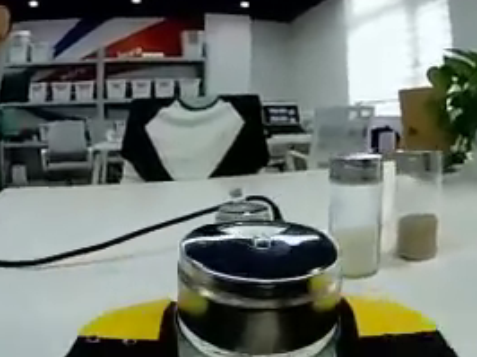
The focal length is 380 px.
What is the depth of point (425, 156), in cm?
38.5
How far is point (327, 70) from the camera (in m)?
5.02
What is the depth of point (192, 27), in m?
5.45
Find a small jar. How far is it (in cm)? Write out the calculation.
Position in the image: (354, 173)
Edges: (330, 215), (381, 215)
Span in pixels = 381 − 330 = 51 px
True span ≈ 5.1 cm
Depth = focal length × true span ÷ span in pixels = 380 × 5.1 ÷ 51 = 38.0 cm
